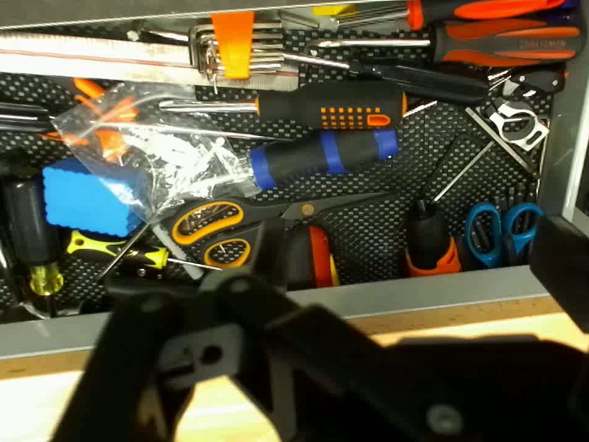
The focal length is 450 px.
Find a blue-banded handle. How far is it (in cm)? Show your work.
Location: (327, 158)
Endpoints: (251, 169), (397, 138)
Size in pixels = sqrt((397 - 251)**2 + (169 - 138)**2) = 149 px
True size ~ 11.2 cm
Depth = focal length * true size / size in pixels = 450 * 11.2 / 149 = 33.8 cm
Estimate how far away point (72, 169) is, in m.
0.321
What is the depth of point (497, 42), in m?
0.309
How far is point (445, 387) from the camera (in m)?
0.072
